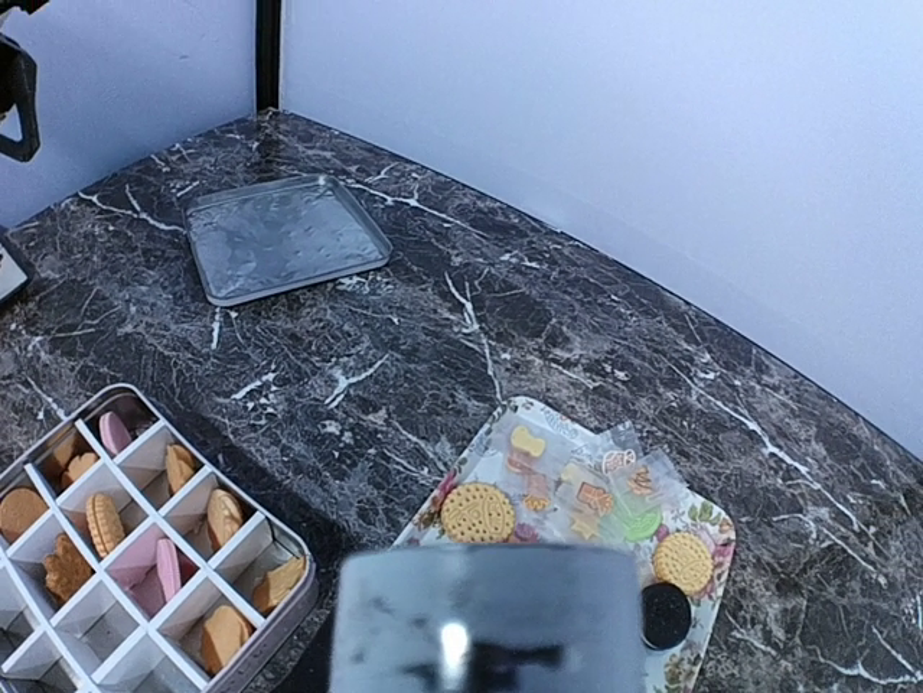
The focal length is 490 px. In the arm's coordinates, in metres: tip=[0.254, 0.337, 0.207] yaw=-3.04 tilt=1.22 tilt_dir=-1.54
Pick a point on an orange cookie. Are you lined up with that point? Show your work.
Orange cookie: at (225, 631)
Spot straight below the gripper: (383, 678)
Offset right in the picture ≈ -0.084 m
Offset up in the picture ≈ 0.011 m
Picture right, in the arm's axes = (cos(yaw), sin(yaw)) = (cos(-3.04), sin(-3.04)) = (-0.995, -0.101)
Picture up, in the arm's axes = (-sin(yaw), cos(yaw)) = (0.101, -0.995)
Move = offset right × picture right + offset up × picture up = -0.084 × (-0.995, -0.101) + 0.011 × (0.101, -0.995) = (0.085, -0.002) m
Goal = tip + move = (0.254, 0.337) + (0.085, -0.002) = (0.339, 0.335) m
Length of the move = √(0.085² + (-0.002)²) = 0.085 m
Lined up (within 0.02 m)? 0.085 ≥ 0.02, so no
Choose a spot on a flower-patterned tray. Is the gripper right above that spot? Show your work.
Flower-patterned tray: at (671, 670)
Spot straight below the gripper: (383, 678)
Offset right in the picture ≈ 0.181 m
Offset up in the picture ≈ -0.004 m
Picture right, in the arm's axes = (cos(yaw), sin(yaw)) = (cos(-3.04), sin(-3.04)) = (-0.995, -0.101)
Picture up, in the arm's axes = (-sin(yaw), cos(yaw)) = (0.101, -0.995)
Move = offset right × picture right + offset up × picture up = 0.181 × (-0.995, -0.101) + (-0.004) × (0.101, -0.995) = (-0.180, -0.014) m
Goal = tip + move = (0.254, 0.337) + (-0.180, -0.014) = (0.074, 0.323) m
Length of the move = √((-0.180)² + (-0.014)²) = 0.181 m
Lined up (within 0.02 m)? 0.181 ≥ 0.02, so no
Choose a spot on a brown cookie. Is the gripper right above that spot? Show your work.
Brown cookie: at (68, 571)
Spot straight below the gripper: (383, 678)
Offset right in the picture ≈ -0.189 m
Offset up in the picture ≈ 0.021 m
Picture right, in the arm's axes = (cos(yaw), sin(yaw)) = (cos(-3.04), sin(-3.04)) = (-0.995, -0.101)
Picture up, in the arm's axes = (-sin(yaw), cos(yaw)) = (0.101, -0.995)
Move = offset right × picture right + offset up × picture up = -0.189 × (-0.995, -0.101) + 0.021 × (0.101, -0.995) = (0.190, -0.002) m
Goal = tip + move = (0.254, 0.337) + (0.190, -0.002) = (0.444, 0.335) m
Length of the move = √(0.190² + (-0.002)²) = 0.190 m
Lined up (within 0.02 m)? 0.190 ≥ 0.02, so no
